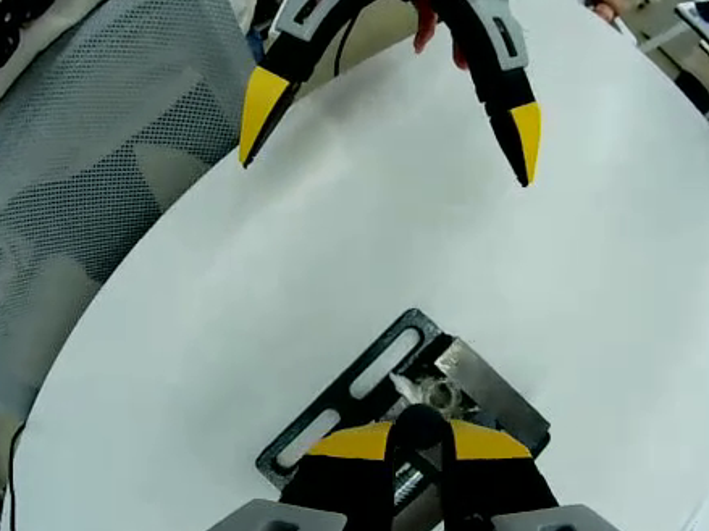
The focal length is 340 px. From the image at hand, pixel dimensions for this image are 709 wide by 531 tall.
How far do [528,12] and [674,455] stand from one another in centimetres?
53.3

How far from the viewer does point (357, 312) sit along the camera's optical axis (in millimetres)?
221

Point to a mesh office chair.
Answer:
[91, 175]

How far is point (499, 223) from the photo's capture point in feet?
0.764

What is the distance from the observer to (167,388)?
21.2 centimetres

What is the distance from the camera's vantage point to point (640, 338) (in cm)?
20.5

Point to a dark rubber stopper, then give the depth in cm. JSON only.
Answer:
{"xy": [420, 420], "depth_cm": 12.0}

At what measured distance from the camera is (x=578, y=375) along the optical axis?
7.96 inches

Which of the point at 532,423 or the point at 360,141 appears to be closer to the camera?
the point at 532,423

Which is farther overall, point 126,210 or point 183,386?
point 126,210

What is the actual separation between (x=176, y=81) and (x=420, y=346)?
0.277 metres

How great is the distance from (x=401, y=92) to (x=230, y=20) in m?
0.157

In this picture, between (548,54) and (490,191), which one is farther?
(548,54)

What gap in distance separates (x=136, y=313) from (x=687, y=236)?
0.511 m

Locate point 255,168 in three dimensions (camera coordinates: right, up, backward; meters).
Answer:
(-0.078, 0.074, -0.250)

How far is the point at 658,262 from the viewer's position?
0.220 m

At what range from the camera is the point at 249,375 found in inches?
8.41

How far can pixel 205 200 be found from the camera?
24.6cm

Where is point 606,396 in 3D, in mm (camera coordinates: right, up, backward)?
(188, -103, -196)
